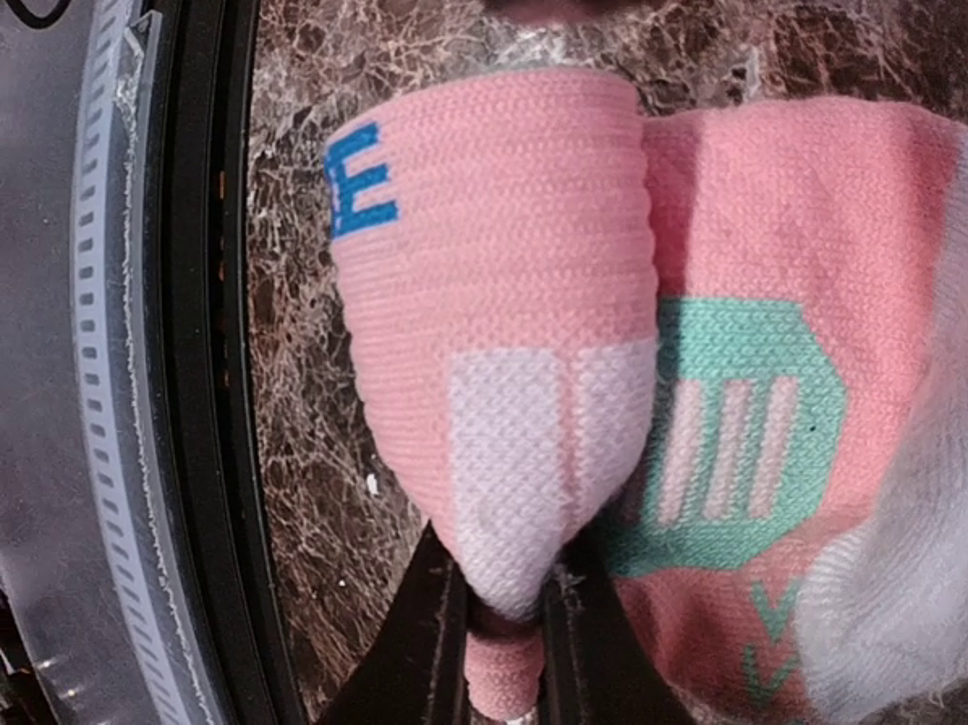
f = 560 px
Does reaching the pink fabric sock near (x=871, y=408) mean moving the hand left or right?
right
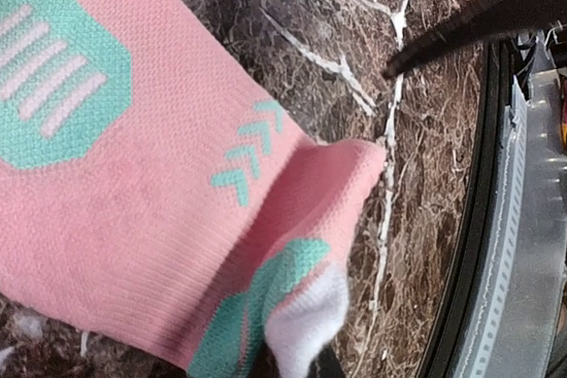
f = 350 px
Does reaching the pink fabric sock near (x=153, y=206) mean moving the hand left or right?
left
